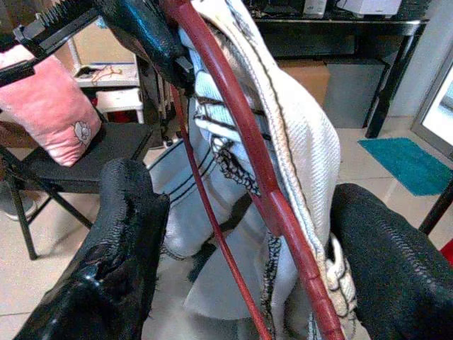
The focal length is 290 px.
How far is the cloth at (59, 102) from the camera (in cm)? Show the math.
Real size ≈ 20.9 cm
Opposite edges: (29, 133), (77, 85)
Size in pixels = √((77 - 29)² + (133 - 85)²) = 68 px
Depth = focal length × real size / size in pixels = 290 × 20.9 / 68 = 89.1 cm
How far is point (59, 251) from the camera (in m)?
1.029
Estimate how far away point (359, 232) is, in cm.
7.5
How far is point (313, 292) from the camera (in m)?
0.069
